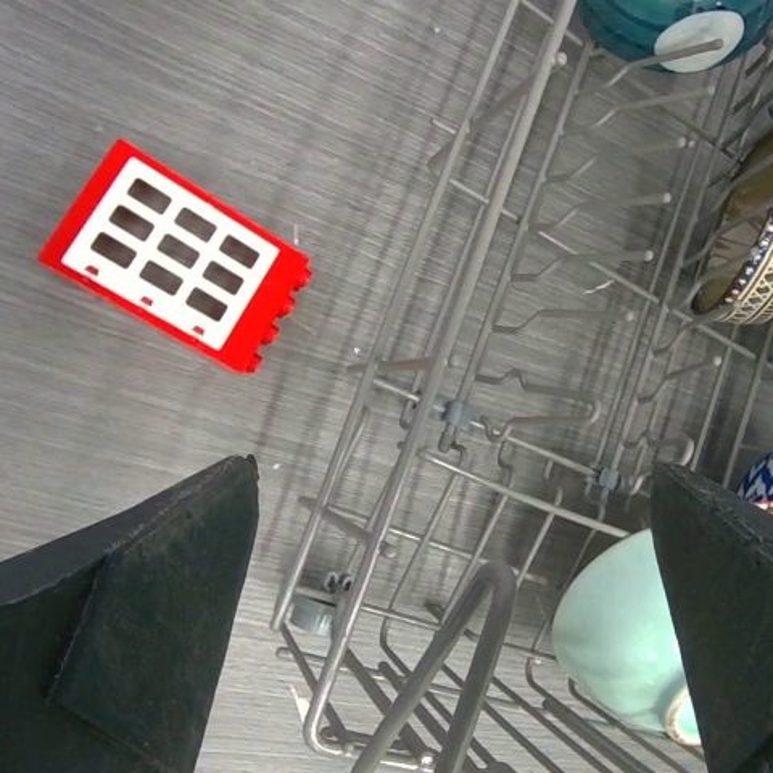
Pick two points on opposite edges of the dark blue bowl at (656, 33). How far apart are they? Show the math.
Real size ≈ 8.6 cm
Edge pixels: (591, 36), (765, 36)
Size in pixels = 765 - 591 = 174 px
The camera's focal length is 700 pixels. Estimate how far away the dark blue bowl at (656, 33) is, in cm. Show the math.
Distance from the camera = focal length * real size / size in pixels = 700 * 8.6 / 174 = 34.6 cm
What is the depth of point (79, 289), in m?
0.319
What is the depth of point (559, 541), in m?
0.421
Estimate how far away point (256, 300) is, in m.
0.320
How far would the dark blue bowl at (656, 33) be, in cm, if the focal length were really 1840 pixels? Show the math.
Distance from the camera = focal length * real size / size in pixels = 1840 * 8.6 / 174 = 90.9 cm
